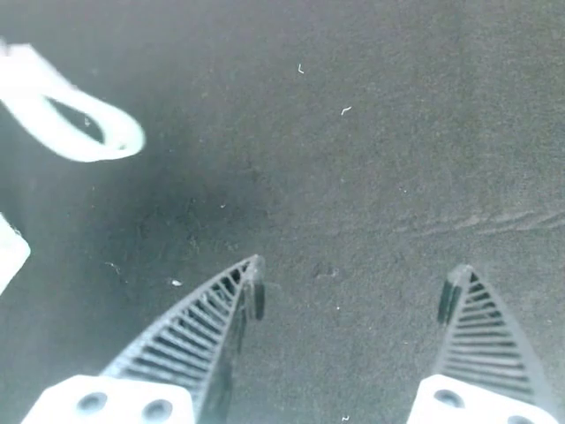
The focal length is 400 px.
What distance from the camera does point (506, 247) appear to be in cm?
26.5

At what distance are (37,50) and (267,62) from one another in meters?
0.227

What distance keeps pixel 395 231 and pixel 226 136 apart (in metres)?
0.151

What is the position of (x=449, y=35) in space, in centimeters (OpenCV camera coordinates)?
(12.0, -13.6, 30.7)

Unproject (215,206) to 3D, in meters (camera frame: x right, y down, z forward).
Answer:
(-0.060, -0.005, 0.306)

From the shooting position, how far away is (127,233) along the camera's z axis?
312 mm

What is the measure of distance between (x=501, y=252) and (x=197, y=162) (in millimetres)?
230

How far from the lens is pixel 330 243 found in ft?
0.932

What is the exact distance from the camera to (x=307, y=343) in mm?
271

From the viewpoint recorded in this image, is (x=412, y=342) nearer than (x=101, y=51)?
Yes

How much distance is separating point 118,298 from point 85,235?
6.0 centimetres

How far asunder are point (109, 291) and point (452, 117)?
0.286 m

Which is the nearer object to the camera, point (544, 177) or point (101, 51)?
point (544, 177)

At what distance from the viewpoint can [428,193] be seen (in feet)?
0.922

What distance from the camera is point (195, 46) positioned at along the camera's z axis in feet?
1.134

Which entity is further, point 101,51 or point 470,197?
point 101,51

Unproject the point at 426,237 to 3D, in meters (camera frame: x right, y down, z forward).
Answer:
(0.092, 0.017, 0.274)

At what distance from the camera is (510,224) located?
26.7 cm

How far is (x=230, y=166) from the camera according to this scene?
1.023 ft

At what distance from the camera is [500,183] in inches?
10.82

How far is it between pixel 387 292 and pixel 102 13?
35.3 centimetres
